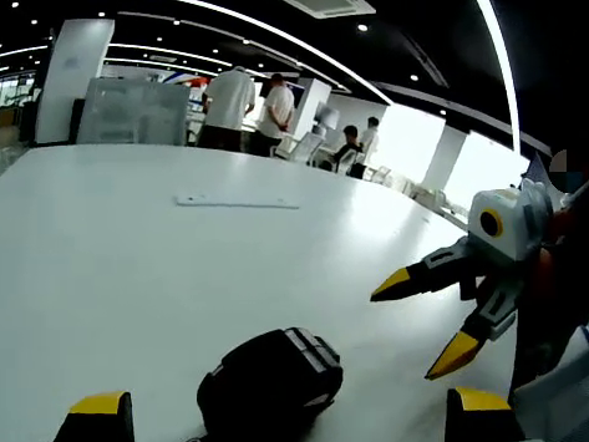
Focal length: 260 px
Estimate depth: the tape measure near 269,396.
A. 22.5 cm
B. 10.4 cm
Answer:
B
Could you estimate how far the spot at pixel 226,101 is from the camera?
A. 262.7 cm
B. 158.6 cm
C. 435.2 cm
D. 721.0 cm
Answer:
A
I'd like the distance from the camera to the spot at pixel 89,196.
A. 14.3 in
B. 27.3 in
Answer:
A
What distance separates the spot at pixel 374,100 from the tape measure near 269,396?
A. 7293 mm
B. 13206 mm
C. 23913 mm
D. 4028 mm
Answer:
A
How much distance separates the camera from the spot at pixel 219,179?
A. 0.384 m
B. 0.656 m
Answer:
B
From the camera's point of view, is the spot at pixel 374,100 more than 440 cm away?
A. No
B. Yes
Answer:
B
